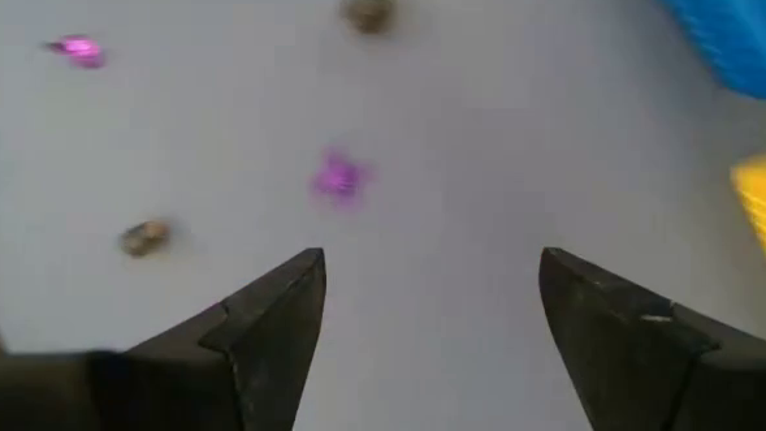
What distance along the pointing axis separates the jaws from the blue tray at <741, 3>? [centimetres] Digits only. 5
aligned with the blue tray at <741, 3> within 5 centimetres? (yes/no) no
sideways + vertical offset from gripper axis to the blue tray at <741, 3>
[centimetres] 10 right and 7 up
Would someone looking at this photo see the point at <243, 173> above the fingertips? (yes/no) yes
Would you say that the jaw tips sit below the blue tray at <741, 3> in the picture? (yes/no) yes
